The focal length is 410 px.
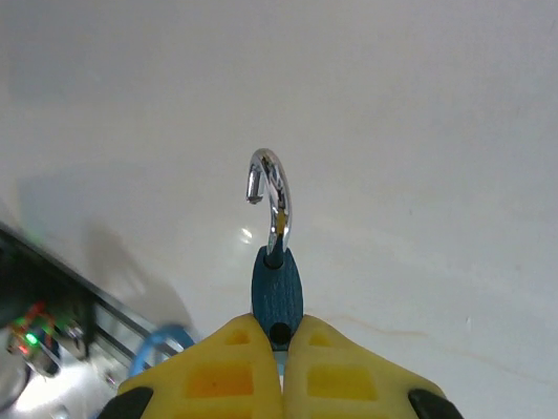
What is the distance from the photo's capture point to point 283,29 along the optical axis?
7.06 inches

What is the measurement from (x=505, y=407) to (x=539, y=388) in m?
0.02

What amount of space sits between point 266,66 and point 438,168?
3.54 inches

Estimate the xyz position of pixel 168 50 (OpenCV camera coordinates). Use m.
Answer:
(-0.061, -0.088, 0.223)

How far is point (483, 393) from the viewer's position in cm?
16.7

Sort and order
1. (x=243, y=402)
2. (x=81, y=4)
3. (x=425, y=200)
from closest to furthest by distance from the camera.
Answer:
(x=243, y=402)
(x=425, y=200)
(x=81, y=4)

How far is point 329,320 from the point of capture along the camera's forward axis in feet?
0.66

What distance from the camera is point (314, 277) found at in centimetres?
20.2

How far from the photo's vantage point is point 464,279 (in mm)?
160

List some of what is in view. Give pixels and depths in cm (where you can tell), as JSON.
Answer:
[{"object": "padlock", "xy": [277, 294], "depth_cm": 9.2}, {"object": "silvery shackle", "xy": [272, 189]}]

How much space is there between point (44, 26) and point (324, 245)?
0.26 meters

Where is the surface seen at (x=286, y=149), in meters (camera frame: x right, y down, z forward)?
(0.004, -0.028, 0.194)

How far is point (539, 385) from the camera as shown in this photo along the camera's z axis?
0.15 meters

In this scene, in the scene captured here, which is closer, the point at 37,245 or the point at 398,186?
the point at 398,186

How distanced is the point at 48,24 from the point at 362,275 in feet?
0.91

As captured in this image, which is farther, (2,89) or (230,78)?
(2,89)

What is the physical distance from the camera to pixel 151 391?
0.06m

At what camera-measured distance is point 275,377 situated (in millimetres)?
69
